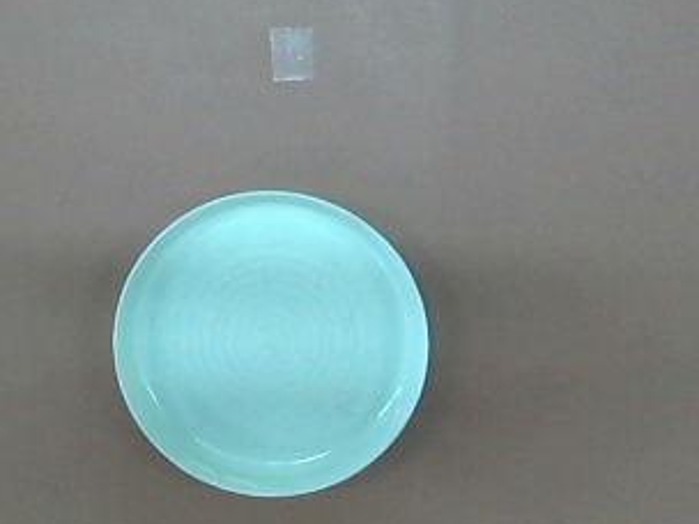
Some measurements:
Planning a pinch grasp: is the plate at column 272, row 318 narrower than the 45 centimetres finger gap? yes
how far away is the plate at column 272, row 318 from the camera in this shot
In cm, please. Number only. 53.5
